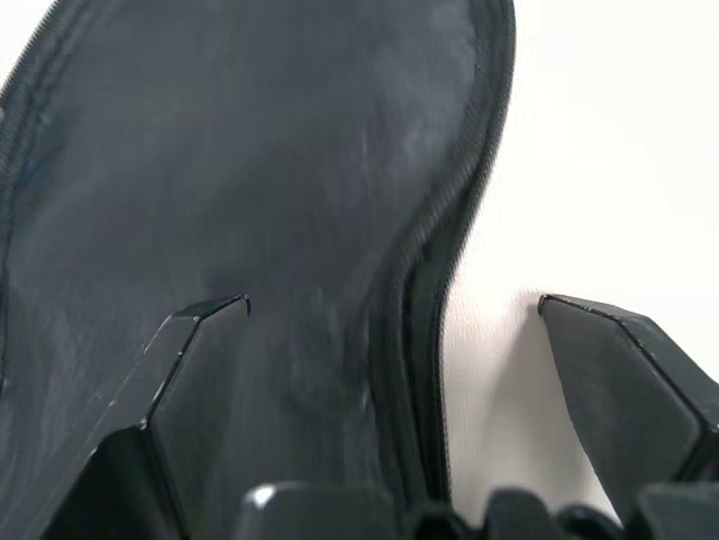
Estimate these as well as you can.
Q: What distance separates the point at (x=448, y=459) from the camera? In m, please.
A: 0.098
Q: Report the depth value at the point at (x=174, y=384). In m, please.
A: 0.065
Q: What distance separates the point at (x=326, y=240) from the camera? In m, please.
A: 0.121
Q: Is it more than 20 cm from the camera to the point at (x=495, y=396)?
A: No
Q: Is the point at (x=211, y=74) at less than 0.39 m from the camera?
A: Yes
